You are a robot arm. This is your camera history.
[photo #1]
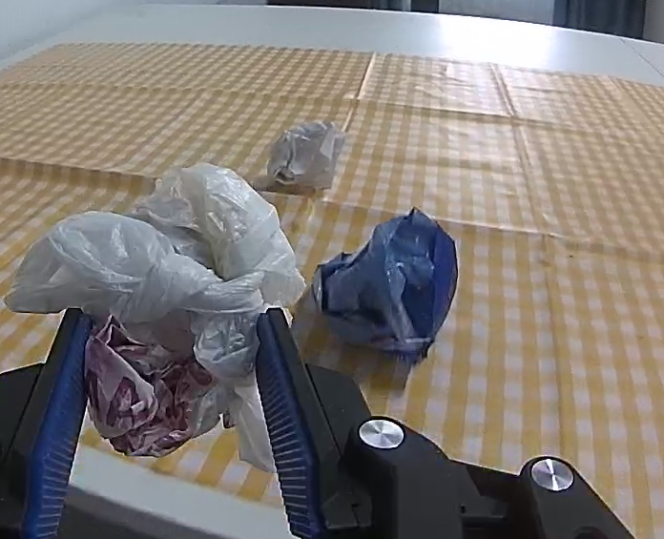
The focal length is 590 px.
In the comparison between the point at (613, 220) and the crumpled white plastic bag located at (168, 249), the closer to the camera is the crumpled white plastic bag located at (168, 249).
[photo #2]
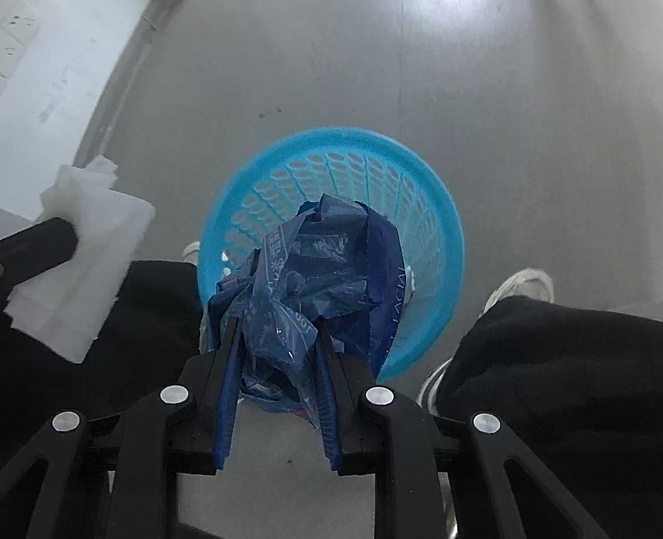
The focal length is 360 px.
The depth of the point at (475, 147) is 577 mm.
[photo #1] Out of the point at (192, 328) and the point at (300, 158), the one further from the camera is the point at (300, 158).
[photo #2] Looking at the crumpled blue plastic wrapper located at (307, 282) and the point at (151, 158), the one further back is the point at (151, 158).
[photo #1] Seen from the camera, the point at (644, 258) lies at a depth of 421 mm.
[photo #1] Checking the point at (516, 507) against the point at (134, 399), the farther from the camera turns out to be the point at (134, 399).
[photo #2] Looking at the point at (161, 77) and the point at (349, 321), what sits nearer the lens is the point at (349, 321).
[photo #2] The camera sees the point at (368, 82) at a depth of 637 mm.
